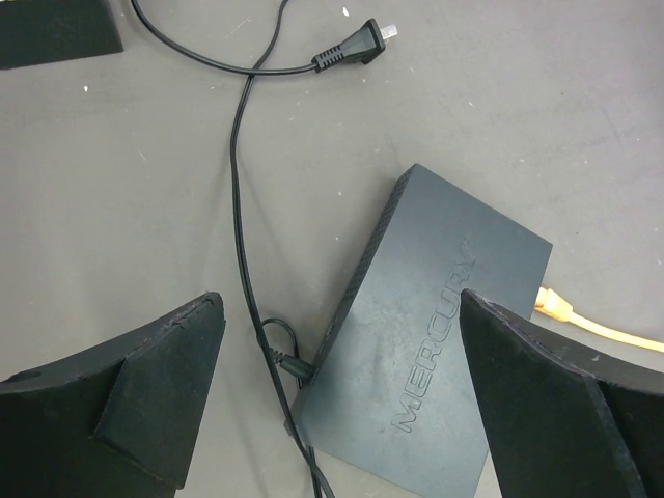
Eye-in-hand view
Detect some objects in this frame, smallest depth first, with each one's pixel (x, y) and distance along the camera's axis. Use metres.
1. black box: [33, 31]; 0.197 m
2. black box: [391, 396]; 0.200 m
3. black power cable: [363, 46]; 0.240 m
4. yellow ethernet cable: [548, 302]; 0.244 m

